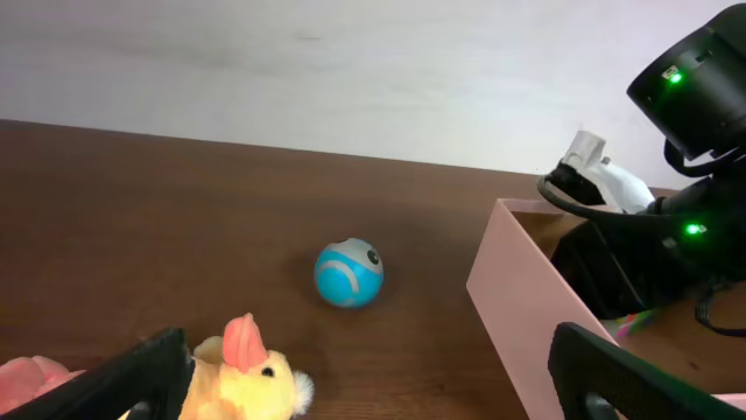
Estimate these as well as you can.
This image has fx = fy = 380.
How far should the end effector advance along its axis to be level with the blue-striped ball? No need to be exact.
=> Roughly 175 mm.
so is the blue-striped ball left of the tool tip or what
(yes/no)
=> Yes
